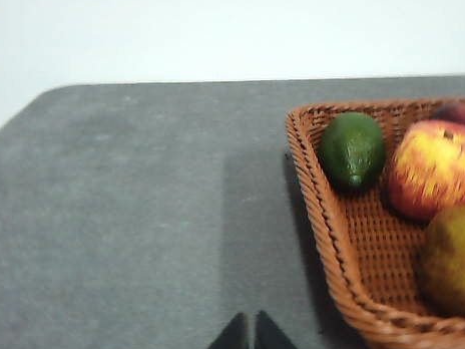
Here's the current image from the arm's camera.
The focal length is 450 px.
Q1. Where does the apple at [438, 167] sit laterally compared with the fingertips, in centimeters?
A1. Should be 12.7 cm to the right.

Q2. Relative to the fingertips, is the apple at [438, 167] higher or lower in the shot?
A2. The apple at [438, 167] is higher in the shot.

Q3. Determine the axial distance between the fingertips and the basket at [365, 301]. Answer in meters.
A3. About 0.075 m along the axis.

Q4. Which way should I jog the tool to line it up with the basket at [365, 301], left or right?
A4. The basket at [365, 301]? right.

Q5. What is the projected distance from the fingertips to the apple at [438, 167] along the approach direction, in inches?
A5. Around 7.9 in to go.

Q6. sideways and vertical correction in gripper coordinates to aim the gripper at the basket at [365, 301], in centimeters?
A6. Move the gripper 5.0 cm to the right and 3.8 cm down.

